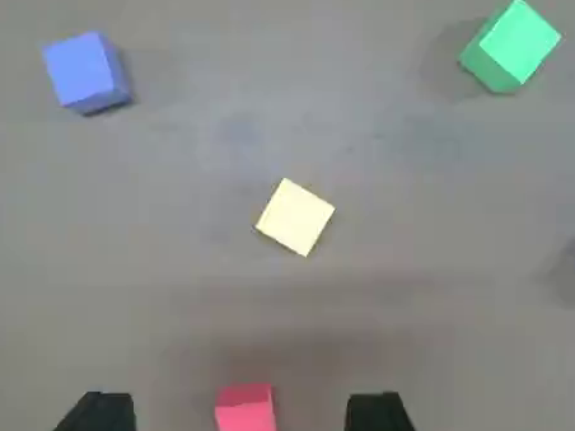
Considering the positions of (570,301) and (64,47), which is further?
(570,301)

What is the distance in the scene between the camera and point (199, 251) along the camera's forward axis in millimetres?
565

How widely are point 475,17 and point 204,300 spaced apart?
17.43 inches

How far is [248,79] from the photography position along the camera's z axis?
0.558 meters

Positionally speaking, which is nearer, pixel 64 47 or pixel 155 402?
pixel 64 47

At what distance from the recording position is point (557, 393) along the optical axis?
0.592 m

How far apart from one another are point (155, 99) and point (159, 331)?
0.266 m

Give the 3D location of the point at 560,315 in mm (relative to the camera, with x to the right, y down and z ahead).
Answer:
(327, 121, 587)

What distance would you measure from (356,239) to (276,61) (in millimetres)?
220

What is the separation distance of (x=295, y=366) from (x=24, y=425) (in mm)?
336

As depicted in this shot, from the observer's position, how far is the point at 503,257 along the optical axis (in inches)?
22.87

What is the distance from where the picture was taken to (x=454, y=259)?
578mm

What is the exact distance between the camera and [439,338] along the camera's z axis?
0.582m

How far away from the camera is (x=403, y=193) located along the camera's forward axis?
0.572 m

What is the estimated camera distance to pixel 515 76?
1.701 feet

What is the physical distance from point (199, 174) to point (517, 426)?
49.1 cm

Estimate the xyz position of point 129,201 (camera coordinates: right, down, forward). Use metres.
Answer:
(-0.181, -0.016, 0.559)

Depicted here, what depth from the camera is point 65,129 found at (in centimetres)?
55.3

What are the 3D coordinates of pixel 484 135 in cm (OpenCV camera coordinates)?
(22.4, -9.1, 57.3)

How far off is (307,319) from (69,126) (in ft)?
1.147

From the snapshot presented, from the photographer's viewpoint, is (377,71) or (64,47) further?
(377,71)
